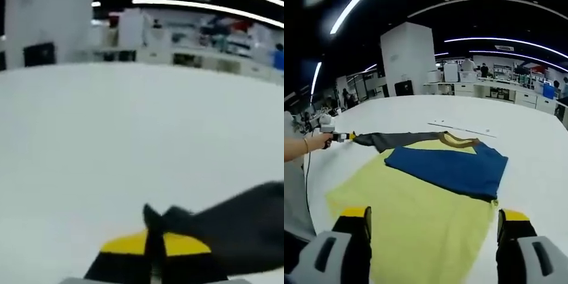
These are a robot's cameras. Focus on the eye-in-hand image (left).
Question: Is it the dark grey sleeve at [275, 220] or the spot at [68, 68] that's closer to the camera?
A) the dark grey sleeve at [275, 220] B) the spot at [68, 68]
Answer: A)

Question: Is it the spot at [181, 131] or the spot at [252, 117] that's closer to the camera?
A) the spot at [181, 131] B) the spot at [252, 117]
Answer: A)

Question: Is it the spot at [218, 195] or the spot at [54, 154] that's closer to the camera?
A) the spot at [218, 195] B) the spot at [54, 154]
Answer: A)

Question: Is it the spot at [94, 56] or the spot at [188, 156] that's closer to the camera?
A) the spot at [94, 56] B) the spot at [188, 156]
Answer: B)

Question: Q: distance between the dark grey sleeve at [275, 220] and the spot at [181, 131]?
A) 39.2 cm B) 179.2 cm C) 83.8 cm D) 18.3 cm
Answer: D)

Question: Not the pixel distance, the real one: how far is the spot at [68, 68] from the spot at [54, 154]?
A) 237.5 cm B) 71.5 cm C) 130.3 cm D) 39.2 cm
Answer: B)

